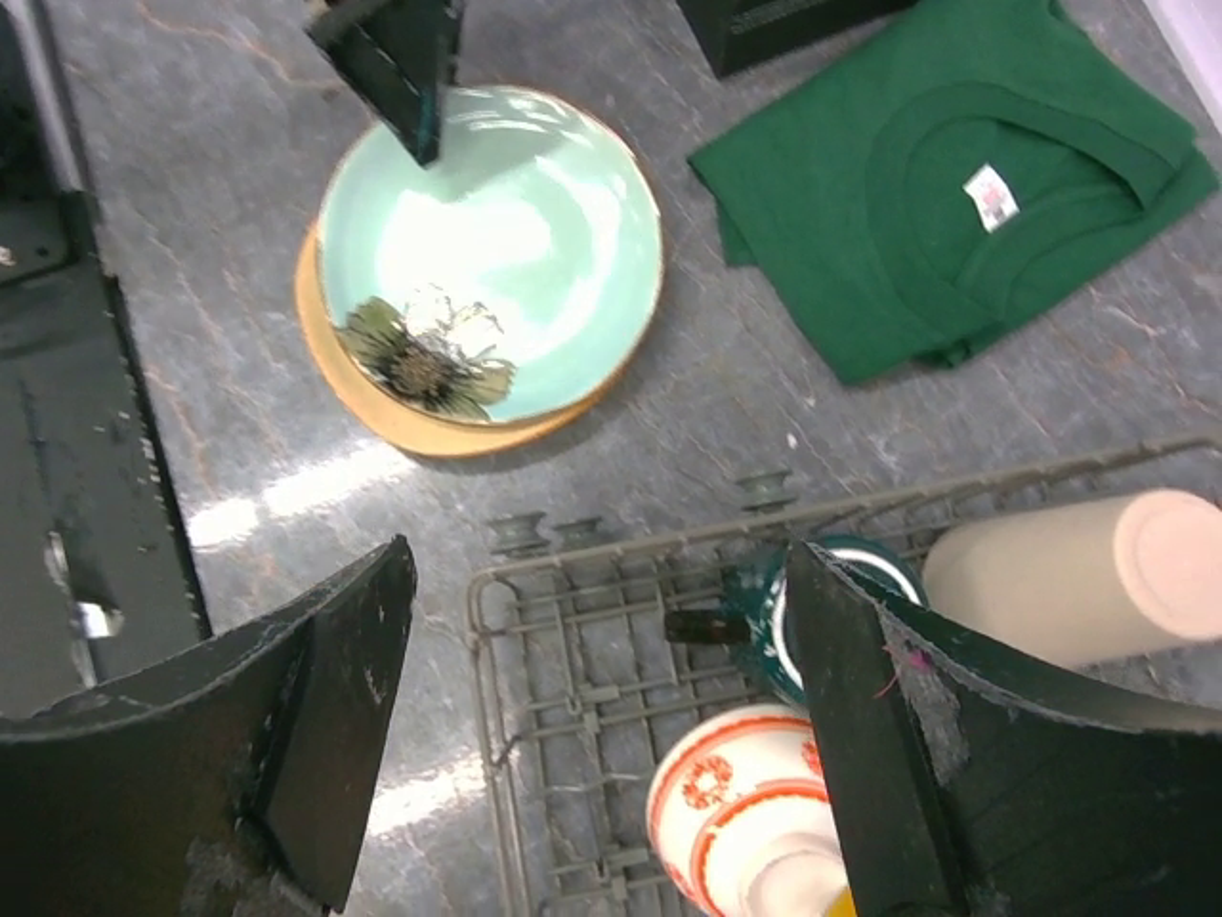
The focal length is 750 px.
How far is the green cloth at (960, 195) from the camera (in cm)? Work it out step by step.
True size ~ 19.9 cm
Opposite edges: (862, 48), (1038, 312)
Size in the image = sqrt((1038 - 862)**2 + (312 - 48)**2) = 317 px
Distance = focal length * true size / size in the image = 750 * 19.9 / 317 = 47.1 cm
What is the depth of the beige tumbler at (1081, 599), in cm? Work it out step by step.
True size ~ 6.9 cm
Opposite edges: (1066, 507), (1092, 662)
Size in the image = sqrt((1092 - 1066)**2 + (662 - 507)**2) = 157 px
Distance = focal length * true size / size in the image = 750 * 6.9 / 157 = 33.0 cm
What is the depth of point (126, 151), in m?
0.476
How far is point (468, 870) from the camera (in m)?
0.398
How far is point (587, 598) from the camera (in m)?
0.425
